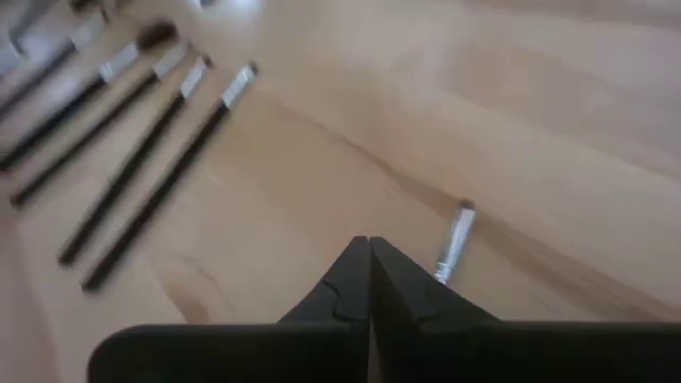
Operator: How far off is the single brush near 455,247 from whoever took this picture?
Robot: 10.6 centimeters
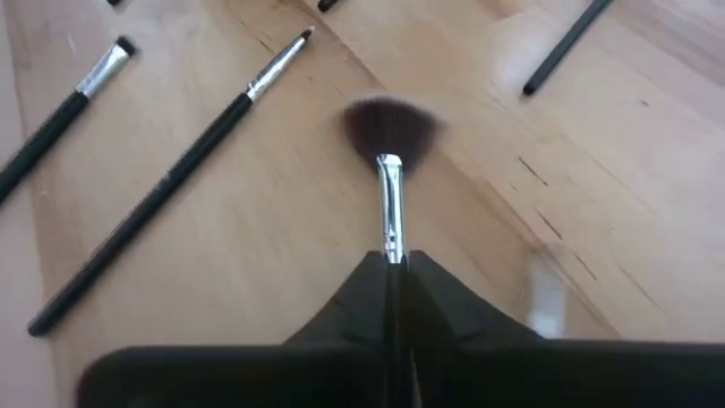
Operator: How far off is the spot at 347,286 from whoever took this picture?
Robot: 8.0 centimeters
